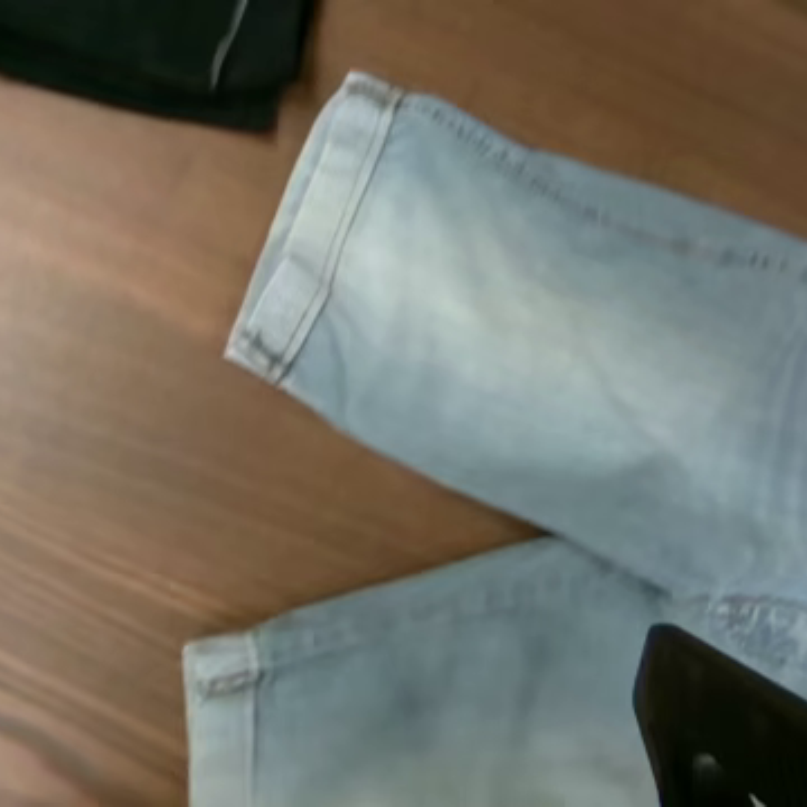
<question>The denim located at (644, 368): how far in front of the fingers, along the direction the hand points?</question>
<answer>roughly 353 mm</answer>
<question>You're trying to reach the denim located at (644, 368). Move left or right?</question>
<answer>right</answer>
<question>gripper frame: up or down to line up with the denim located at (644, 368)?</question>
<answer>down</answer>
